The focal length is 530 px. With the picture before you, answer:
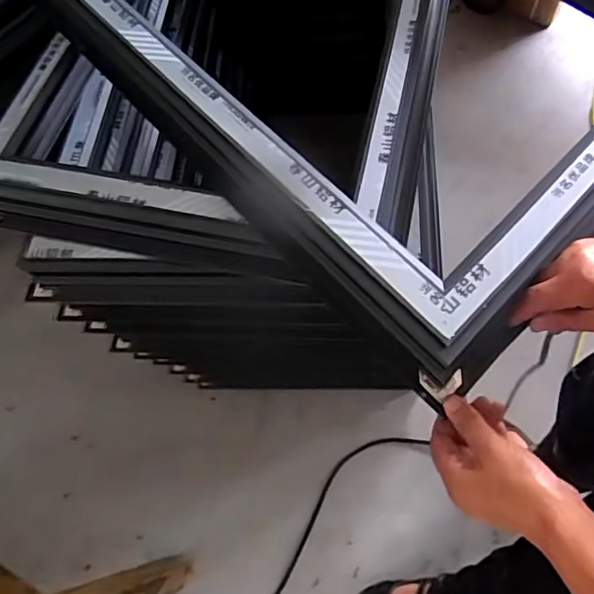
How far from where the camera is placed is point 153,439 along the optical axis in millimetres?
1443

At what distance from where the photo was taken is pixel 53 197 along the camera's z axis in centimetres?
62.8

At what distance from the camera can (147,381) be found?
4.891ft

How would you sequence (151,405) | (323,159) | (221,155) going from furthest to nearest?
(323,159)
(151,405)
(221,155)

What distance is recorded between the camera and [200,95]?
0.534 metres

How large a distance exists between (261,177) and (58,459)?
1.121m

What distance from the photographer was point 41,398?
4.721 ft

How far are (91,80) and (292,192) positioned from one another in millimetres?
422

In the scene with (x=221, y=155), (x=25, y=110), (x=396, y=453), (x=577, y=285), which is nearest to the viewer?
(x=577, y=285)

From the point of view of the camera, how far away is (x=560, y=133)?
1475 millimetres

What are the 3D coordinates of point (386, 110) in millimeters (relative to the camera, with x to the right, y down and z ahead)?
(105, -219, 584)

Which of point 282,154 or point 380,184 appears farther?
point 380,184

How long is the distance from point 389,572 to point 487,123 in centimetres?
118.4

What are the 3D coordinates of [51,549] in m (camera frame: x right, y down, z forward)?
(-0.513, 0.512, 1.344)

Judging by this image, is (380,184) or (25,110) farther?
(25,110)

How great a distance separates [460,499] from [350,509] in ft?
2.970

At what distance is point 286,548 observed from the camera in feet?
4.347

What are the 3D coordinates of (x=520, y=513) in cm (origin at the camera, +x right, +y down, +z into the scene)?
(16.1, 14.8, 40.4)

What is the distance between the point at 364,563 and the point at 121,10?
3.831 feet

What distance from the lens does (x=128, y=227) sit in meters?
0.652

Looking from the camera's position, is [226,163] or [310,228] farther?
[226,163]

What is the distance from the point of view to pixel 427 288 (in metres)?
0.440

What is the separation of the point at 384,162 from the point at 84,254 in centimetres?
38.0
